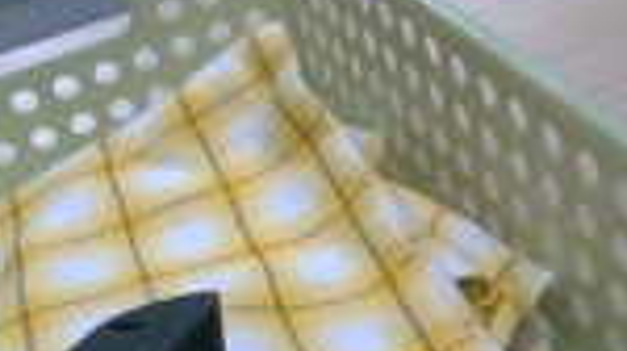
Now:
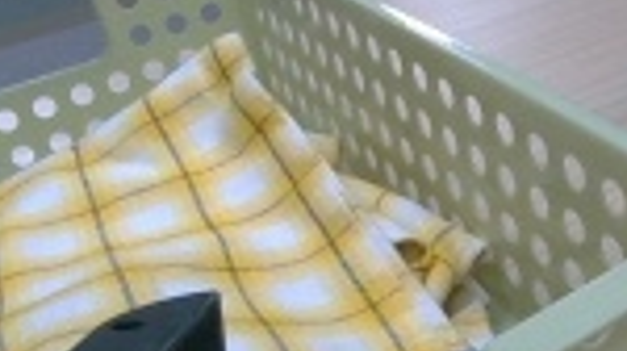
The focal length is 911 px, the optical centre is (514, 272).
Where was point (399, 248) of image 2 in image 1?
[462, 287]
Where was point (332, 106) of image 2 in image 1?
[379, 98]
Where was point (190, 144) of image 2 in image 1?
[228, 148]
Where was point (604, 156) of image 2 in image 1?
out of view
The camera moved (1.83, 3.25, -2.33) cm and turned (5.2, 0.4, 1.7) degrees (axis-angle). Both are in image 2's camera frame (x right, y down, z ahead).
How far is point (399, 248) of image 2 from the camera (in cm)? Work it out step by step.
Same point in image 1: (462, 287)
Lens distortion: small
Corrected for the turn = (462, 287) rotated by (-5.2, -0.4, -1.7) degrees = (457, 372)
Parallax in y = 372 - 248 = 124 px
Pixels from centre = 372 - 272 = 100 px
Depth = (focal length * move down - pixels from centre * move ahead) / parallax = (911 * 3.25 - 100 * (-2.33)) / 124 = (2960.75 - (-233)) / 124 = 3193.75 / 124 = 25.8 cm
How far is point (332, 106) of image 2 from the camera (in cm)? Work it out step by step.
Same point in image 1: (379, 98)
Lens distortion: small
Corrected for the turn = (379, 98) rotated by (-5.2, -0.4, -1.7) degrees = (370, 186)
Parallax in y = 186 - 106 = 80 px
Pixels from centre = 186 - 272 = -86 px
Depth = (focal length * move down - pixels from centre * move ahead) / parallax = (911 * 3.25 - (-86) * (-2.33)) / 80 = (2960.75 - 200.38) / 80 = 2760.37 / 80 = 34.5 cm
